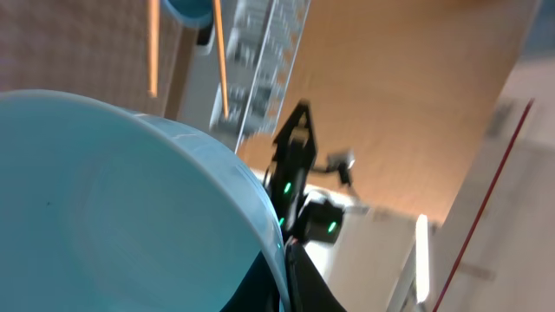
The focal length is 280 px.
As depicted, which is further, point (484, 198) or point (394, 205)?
point (484, 198)

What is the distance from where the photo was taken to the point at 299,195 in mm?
467

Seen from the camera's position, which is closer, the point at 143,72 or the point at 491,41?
the point at 143,72

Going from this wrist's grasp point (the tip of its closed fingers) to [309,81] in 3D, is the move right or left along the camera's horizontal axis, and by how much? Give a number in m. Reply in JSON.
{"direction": "right", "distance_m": 0.105}

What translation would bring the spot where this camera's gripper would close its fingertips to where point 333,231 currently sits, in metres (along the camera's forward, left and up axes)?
(0.377, -0.091, -0.092)

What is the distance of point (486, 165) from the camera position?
8.089 ft

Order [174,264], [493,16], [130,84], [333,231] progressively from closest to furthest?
[174,264] < [130,84] < [333,231] < [493,16]

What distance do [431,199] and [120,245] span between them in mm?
1063

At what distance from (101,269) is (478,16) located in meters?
1.11

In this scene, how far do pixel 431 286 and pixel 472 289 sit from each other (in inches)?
13.52

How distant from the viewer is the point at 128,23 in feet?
0.83

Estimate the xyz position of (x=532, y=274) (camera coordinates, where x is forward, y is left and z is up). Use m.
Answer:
(2.465, -2.232, -1.041)

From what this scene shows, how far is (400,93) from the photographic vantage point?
3.104 ft

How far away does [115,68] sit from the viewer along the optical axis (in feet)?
0.83

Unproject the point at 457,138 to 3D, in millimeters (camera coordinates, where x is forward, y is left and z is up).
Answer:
(932, -594, 61)

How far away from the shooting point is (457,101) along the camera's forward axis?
2.993 ft

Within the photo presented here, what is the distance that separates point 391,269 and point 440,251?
0.70 m

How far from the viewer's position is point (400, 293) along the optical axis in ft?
10.57

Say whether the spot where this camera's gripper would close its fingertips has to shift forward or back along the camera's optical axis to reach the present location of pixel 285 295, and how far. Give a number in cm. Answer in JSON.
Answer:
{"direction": "back", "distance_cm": 3.0}

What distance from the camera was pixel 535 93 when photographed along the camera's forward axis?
2.22 metres

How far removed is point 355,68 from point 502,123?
7.169 ft

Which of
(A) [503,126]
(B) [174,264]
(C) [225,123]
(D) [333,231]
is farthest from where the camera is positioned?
(A) [503,126]

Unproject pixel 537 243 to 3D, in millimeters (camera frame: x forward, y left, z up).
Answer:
(2409, -2227, -755)

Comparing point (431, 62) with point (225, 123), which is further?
point (431, 62)

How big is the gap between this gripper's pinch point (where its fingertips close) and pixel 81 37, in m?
0.22

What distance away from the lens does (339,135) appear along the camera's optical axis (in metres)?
1.02

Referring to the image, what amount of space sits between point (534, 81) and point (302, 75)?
210.5cm
